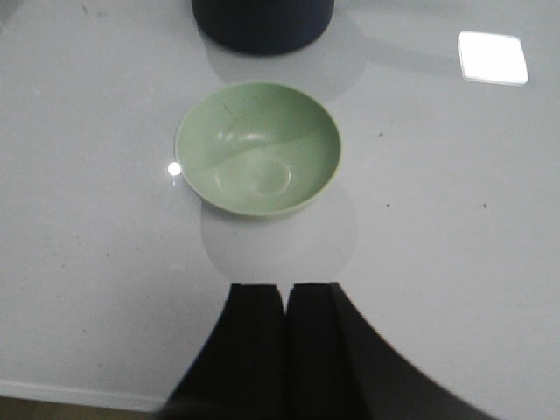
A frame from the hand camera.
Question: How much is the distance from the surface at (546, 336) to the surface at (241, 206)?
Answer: I get 10.5 inches.

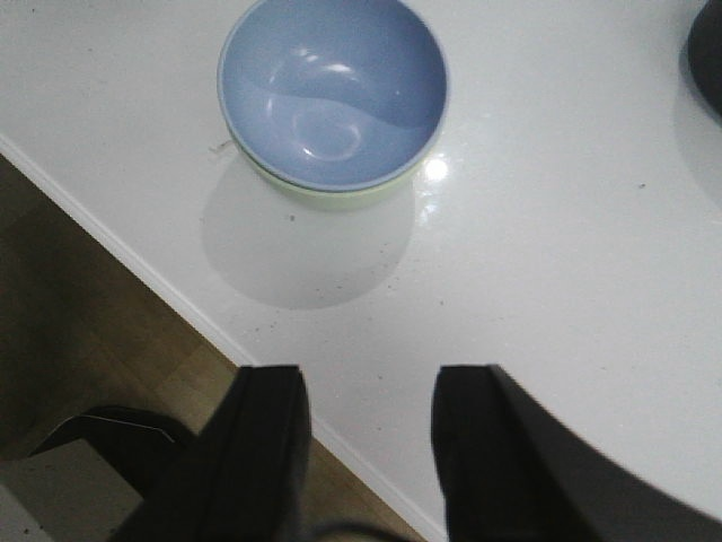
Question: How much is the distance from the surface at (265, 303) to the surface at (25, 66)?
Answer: I get 10.2 inches.

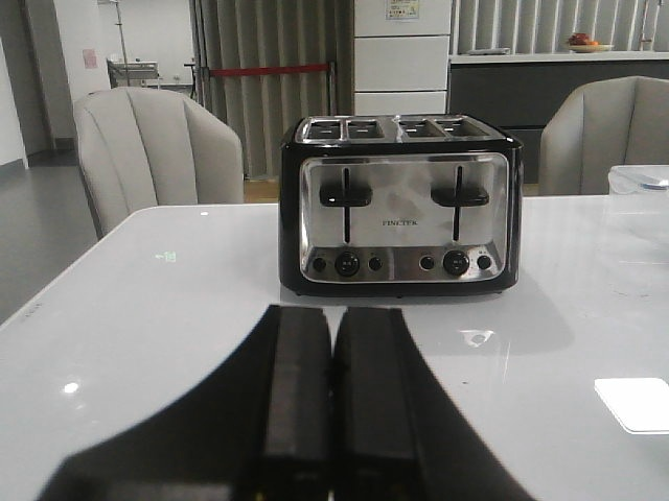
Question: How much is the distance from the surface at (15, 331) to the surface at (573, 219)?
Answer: I get 30.6 inches.

